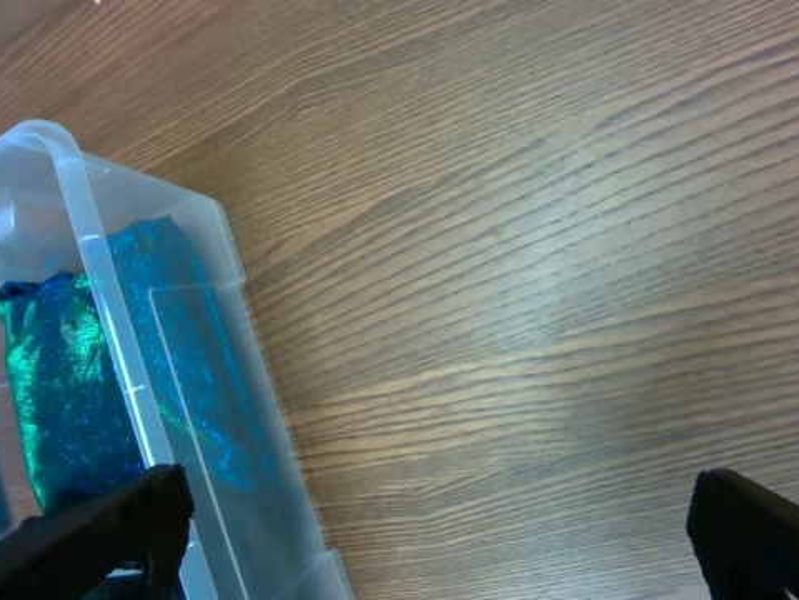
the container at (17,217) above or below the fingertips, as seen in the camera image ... above
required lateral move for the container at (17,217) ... left
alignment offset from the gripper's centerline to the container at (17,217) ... 10.9in to the left; 1.0in down
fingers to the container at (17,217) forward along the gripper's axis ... 10.4in
